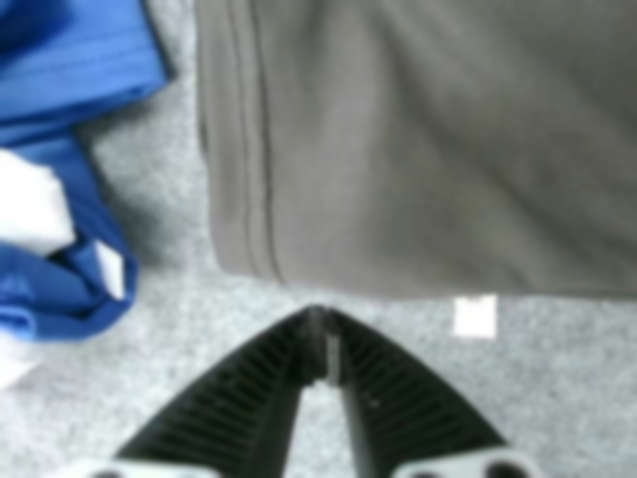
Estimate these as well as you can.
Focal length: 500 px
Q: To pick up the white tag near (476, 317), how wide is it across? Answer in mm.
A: Close to 16 millimeters.
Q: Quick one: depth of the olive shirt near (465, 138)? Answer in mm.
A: The olive shirt near (465, 138) sits about 162 millimeters away.
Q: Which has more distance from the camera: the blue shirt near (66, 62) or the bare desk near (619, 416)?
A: The bare desk.
